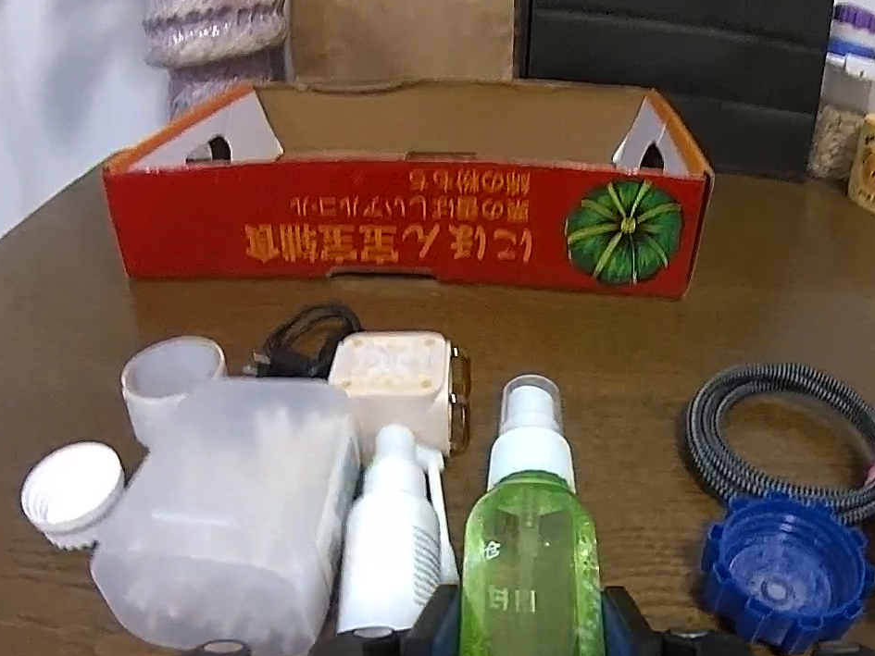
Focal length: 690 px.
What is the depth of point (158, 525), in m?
0.167
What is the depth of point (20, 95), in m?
0.570
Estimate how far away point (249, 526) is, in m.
0.171
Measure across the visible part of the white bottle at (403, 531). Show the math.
Real size ≈ 2.8 cm
Edges: (346, 526), (440, 535)
Size in the image = √((440 − 346)² + (535 − 526)²) = 94 px
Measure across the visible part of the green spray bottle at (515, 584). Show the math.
Real size ≈ 2.9 cm
Edges: (463, 584), (600, 584)
Size in the image = 600 − 463 = 137 px
